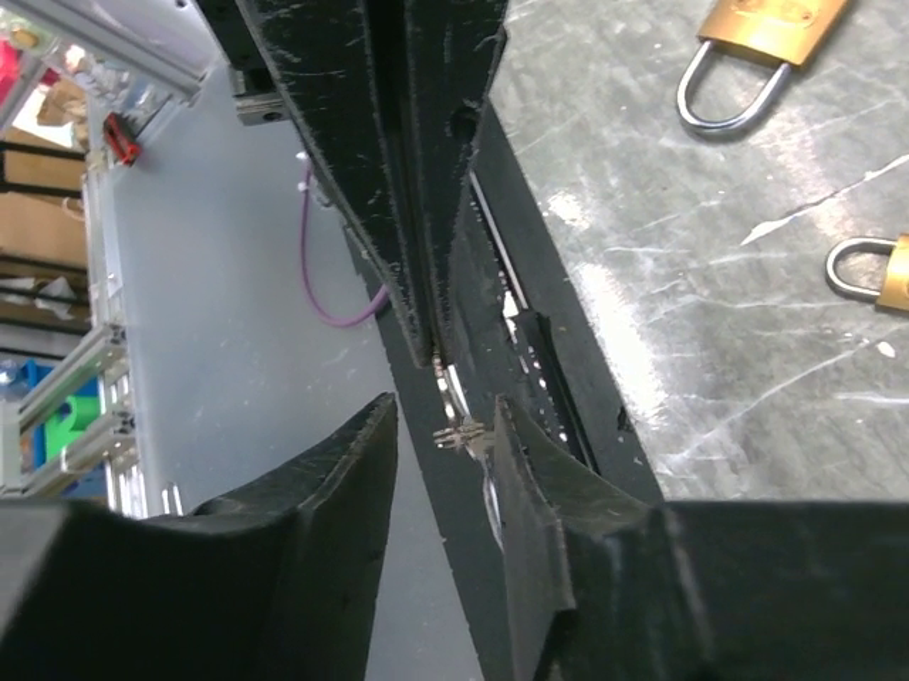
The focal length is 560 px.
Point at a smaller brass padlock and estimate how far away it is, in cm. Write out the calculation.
Pixel: (850, 247)
Opposite edges: (867, 237), (867, 301)
Span in pixels = 301 - 237 = 64 px
Actual span ≈ 3.3 cm
Distance = focal length * actual span / span in pixels = 560 * 3.3 / 64 = 28.9 cm
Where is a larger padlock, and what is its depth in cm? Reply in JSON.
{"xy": [784, 29], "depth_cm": 31.1}
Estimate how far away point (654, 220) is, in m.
0.352
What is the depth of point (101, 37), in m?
0.612
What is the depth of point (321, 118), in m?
0.118
